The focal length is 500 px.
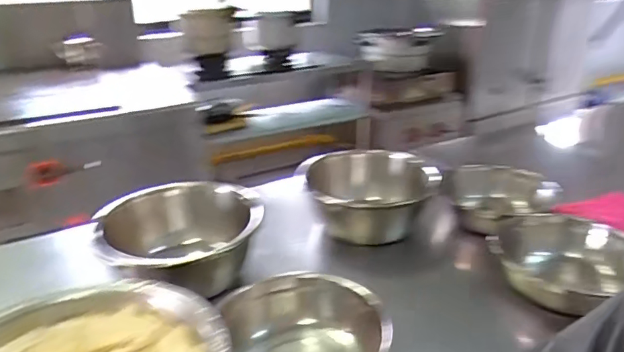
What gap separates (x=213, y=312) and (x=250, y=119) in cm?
203.2

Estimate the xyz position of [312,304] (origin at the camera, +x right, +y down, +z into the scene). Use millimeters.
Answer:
(1, 214, 826)

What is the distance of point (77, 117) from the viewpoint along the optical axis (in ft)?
6.749

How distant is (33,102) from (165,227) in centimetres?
157.6

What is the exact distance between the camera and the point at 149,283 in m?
0.753

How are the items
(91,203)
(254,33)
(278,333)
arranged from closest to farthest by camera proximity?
(278,333) → (91,203) → (254,33)

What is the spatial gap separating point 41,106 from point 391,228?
1.884 meters

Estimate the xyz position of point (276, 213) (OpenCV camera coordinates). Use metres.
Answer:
(-0.080, 0.084, 1.119)

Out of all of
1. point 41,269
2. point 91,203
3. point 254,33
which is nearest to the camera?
point 41,269

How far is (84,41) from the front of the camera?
8.055ft

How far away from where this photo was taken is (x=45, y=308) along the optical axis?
717 millimetres

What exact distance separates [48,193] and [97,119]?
35.9cm

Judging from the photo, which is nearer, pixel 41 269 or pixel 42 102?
pixel 41 269

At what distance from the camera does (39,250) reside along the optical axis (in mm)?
1123

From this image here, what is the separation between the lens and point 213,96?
2697mm

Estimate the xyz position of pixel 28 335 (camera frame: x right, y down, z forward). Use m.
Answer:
(-0.391, 0.220, 0.693)

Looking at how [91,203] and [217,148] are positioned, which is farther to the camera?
[217,148]

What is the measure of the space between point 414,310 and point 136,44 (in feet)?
7.226

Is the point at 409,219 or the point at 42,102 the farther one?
the point at 42,102

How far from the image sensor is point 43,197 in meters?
1.970

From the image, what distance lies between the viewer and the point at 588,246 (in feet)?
3.159

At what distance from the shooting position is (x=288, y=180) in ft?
4.524

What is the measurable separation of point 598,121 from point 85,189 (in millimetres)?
2463
